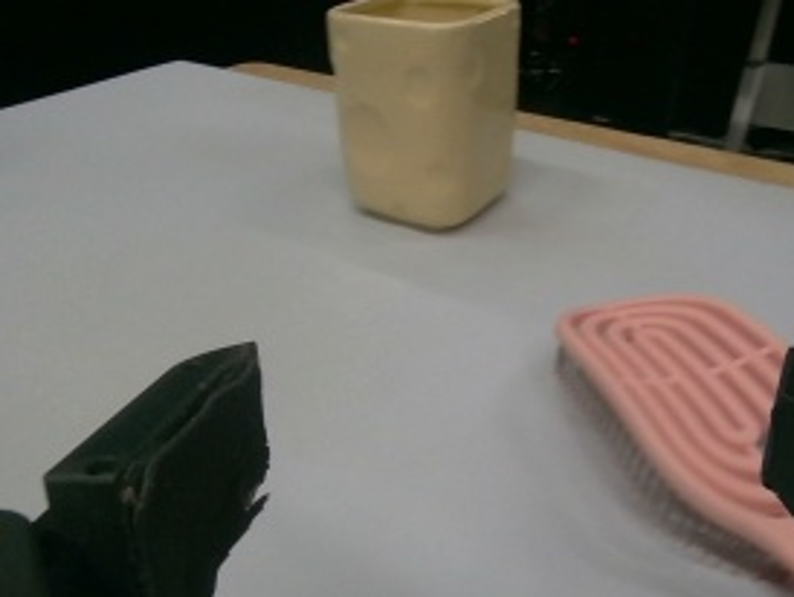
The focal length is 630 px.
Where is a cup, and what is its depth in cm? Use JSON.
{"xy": [424, 50], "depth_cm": 29.8}
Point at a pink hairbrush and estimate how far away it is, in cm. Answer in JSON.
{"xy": [670, 360], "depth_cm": 22.2}
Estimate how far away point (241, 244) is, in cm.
35.7
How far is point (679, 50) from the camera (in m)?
1.537
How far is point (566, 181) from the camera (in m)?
0.420
